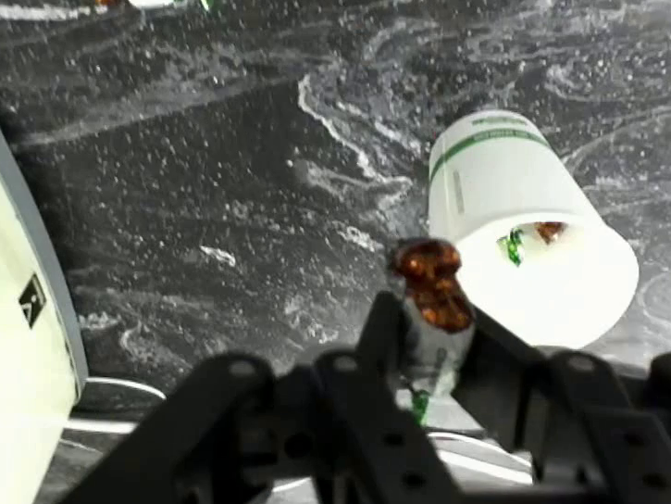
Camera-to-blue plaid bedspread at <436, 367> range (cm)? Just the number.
Not visible
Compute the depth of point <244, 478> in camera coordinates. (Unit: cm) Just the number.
10.1
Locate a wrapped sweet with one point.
<438, 318>
